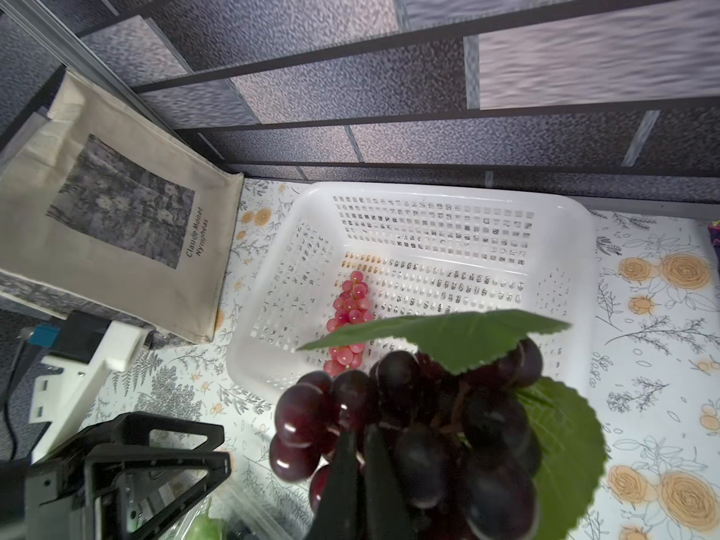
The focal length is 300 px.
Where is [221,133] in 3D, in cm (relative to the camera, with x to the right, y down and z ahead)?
(-27.5, -25.2, 59.6)

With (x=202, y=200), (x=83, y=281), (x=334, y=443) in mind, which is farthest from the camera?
(x=202, y=200)

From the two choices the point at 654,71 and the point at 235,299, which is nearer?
the point at 654,71

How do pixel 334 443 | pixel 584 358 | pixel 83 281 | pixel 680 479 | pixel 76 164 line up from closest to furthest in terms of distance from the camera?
pixel 334 443, pixel 584 358, pixel 680 479, pixel 83 281, pixel 76 164

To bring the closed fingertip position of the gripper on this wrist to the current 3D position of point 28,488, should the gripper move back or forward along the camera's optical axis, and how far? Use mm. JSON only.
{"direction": "forward", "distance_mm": 79}

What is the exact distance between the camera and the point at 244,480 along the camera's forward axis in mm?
396

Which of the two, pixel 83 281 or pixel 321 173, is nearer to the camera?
pixel 83 281

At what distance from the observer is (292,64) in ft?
1.33

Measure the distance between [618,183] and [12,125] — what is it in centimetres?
88.9

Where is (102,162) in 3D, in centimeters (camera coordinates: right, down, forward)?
(-40.9, -15.9, 47.3)

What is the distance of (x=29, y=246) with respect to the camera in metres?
0.35

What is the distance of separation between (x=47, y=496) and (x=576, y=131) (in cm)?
54.2

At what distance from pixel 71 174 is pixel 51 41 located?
240 mm

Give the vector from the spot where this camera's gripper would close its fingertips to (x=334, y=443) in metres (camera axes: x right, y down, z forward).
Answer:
(-0.008, 0.002, 0.004)

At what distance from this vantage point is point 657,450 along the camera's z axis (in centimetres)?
27.6

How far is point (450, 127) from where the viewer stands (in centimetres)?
40.3

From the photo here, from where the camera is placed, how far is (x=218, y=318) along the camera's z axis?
530mm

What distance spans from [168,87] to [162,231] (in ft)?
0.80

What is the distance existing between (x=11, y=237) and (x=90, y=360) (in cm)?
26.6

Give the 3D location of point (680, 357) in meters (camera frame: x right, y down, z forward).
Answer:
(0.311, 0.080, 0.297)

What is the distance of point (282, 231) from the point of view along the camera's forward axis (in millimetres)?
411

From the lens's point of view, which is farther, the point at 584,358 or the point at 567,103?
the point at 567,103

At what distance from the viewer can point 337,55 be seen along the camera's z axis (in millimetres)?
372

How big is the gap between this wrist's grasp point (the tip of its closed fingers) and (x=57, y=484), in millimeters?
205

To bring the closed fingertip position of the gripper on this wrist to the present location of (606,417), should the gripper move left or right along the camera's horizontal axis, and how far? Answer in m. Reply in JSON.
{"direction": "right", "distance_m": 0.242}

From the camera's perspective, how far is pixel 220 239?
1.961 ft

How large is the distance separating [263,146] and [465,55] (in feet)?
1.31
